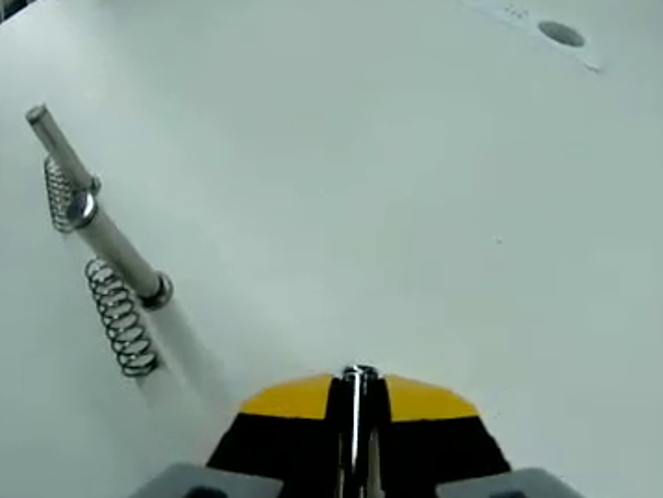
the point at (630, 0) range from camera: 30 centimetres.
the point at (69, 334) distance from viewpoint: 14 centimetres.
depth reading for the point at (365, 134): 19 centimetres.
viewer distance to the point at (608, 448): 10 centimetres.
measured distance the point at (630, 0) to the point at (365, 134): 44 centimetres.
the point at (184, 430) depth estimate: 12 centimetres.
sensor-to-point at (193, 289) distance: 15 centimetres.
